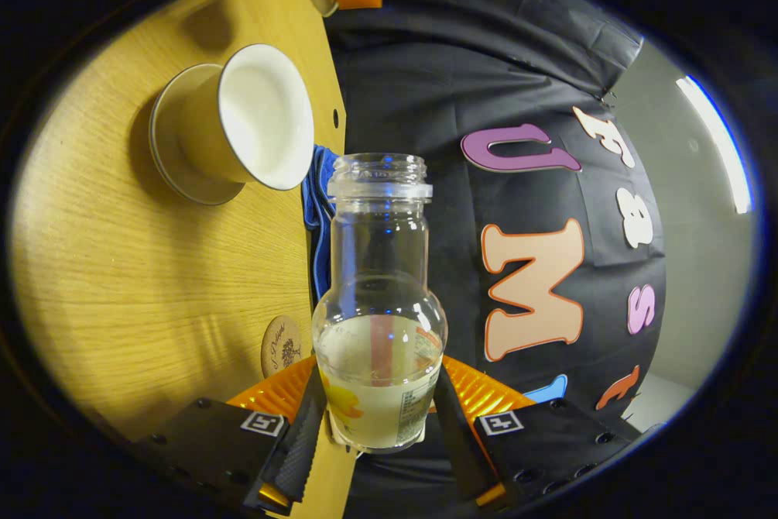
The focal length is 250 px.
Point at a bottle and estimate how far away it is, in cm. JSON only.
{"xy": [380, 326], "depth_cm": 8.9}
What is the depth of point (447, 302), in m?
0.538
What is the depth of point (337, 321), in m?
0.094
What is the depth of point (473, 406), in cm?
7.9
